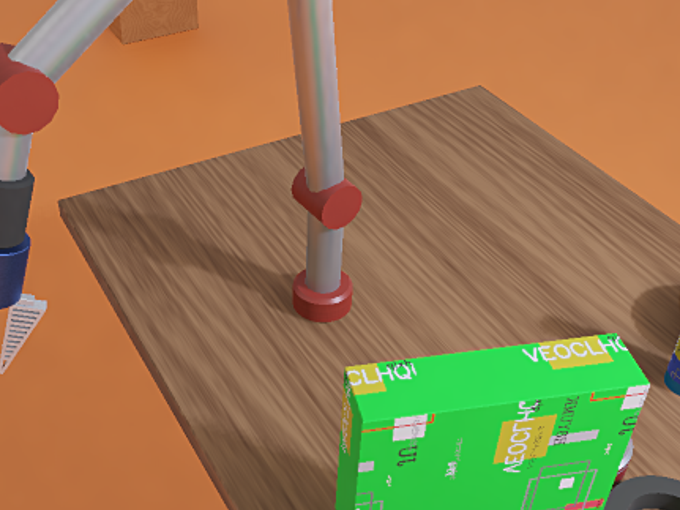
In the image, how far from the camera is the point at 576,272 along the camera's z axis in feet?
3.731

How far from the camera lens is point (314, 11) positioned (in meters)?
0.810

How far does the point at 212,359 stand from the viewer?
0.991 m

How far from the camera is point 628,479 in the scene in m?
0.862

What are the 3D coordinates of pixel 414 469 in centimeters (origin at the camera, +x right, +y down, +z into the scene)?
(5.1, 14.7, 62.9)

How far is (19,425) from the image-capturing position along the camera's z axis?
2.017m

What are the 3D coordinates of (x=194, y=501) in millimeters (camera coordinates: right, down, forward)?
(-303, 513, 1883)

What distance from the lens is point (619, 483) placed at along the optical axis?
0.857 m

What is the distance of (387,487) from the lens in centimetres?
63.5

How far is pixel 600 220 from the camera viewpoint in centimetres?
122.5

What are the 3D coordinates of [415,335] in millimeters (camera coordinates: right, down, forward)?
(85, 91, 1036)

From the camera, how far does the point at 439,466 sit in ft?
2.076
